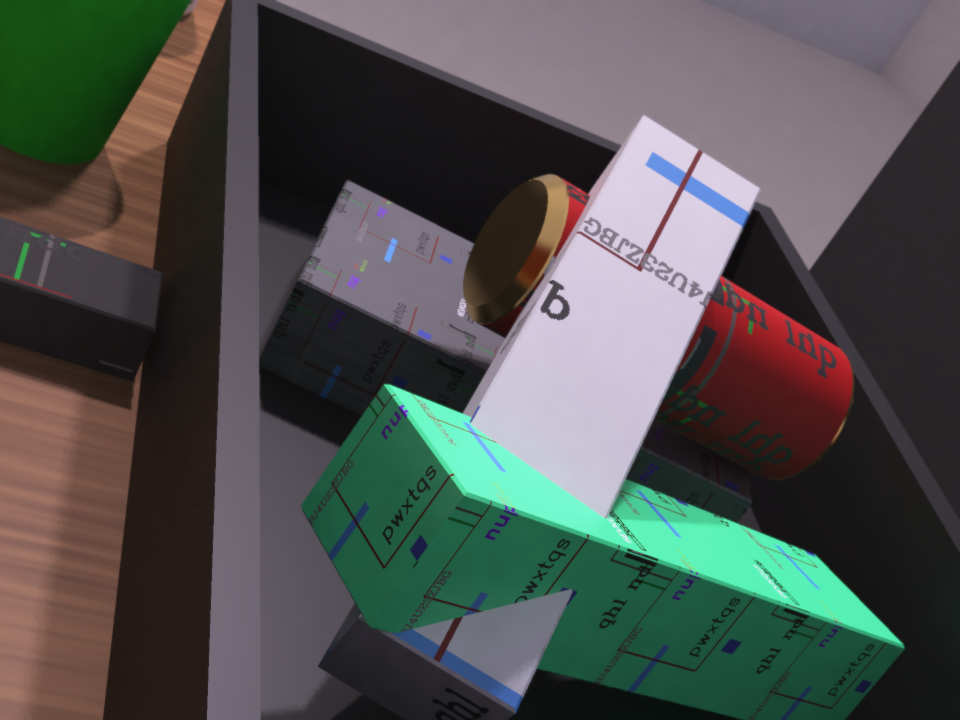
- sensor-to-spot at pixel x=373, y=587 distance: 31.9 cm
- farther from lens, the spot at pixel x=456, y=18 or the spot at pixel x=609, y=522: the spot at pixel x=456, y=18
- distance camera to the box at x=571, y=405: 36.5 cm
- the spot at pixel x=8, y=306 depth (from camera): 42.0 cm
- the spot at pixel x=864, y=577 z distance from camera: 48.5 cm
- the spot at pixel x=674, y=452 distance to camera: 48.3 cm
